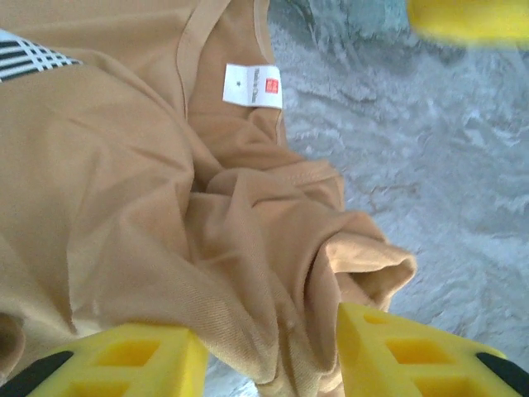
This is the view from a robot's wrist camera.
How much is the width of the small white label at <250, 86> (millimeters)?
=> about 33 mm
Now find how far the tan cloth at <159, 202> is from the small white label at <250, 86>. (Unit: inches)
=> about 4.5 in
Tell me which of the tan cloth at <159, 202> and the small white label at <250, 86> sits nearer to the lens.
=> the tan cloth
